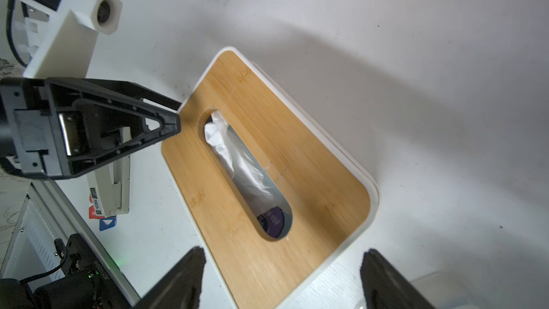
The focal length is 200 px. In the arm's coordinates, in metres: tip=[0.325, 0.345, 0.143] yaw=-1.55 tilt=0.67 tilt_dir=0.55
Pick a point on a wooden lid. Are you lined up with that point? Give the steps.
Wooden lid: at (301, 183)
Where the gripper would land, going straight down: (306, 229)
Error right in the picture ≈ -0.003 m
Error up in the picture ≈ 0.029 m
Picture right, in the arm's axes = (cos(yaw), sin(yaw)) = (cos(-1.55), sin(-1.55)) = (0.021, -1.000)
Picture up, in the arm's axes = (-sin(yaw), cos(yaw)) = (1.000, 0.021)
Move = error right × picture right + error up × picture up = -0.003 × (0.021, -1.000) + 0.029 × (1.000, 0.021) = (0.029, 0.004) m
Goal = tip + move = (0.325, 0.345) + (0.029, 0.004) = (0.354, 0.349) m
Distance to move = √(0.029² + 0.004²) = 0.029 m
Lined up (within 0.02 m)? 0.029 ≥ 0.02, so no
